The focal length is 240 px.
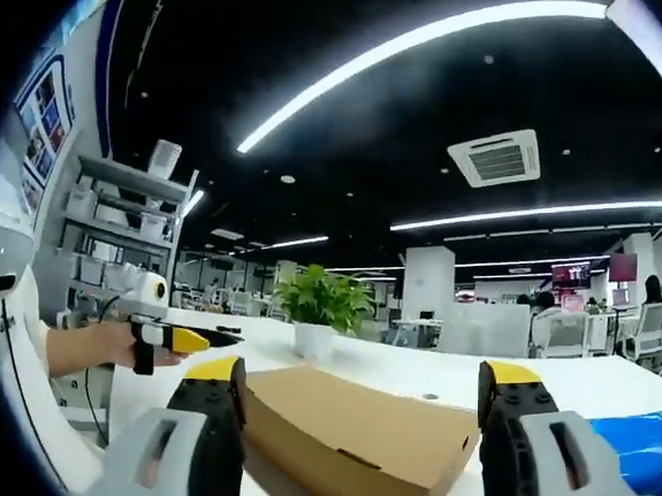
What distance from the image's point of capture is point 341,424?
0.629 feet

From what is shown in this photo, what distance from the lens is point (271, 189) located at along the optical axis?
3.858m

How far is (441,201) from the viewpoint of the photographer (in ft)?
11.119

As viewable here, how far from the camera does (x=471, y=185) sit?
276.6 cm

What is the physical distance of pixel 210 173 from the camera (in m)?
3.482

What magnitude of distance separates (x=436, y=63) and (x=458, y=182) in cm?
180.1

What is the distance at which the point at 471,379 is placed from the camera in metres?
0.554

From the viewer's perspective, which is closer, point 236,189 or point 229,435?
point 229,435

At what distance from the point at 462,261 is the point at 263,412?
20.984 feet

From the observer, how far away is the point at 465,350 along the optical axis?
943mm

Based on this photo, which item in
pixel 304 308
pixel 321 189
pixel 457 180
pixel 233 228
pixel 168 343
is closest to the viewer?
pixel 168 343

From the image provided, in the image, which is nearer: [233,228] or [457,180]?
[457,180]

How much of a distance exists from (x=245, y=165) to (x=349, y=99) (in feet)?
6.216

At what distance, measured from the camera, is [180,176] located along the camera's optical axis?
3.577 metres

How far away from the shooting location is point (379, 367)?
72.8 cm

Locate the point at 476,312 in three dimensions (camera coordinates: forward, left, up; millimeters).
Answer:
(1001, -702, -315)

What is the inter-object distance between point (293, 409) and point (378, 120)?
2.453 meters

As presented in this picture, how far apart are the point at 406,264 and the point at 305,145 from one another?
12.968ft

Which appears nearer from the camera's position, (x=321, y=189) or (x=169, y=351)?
(x=169, y=351)

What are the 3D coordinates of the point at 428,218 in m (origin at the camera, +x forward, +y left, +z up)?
(3.997, -1.709, 0.535)

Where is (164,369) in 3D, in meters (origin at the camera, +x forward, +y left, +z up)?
(0.396, 0.384, -0.266)

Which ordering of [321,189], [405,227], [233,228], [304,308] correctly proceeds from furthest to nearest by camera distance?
[233,228] → [405,227] → [321,189] → [304,308]

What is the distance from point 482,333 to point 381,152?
2.284 m
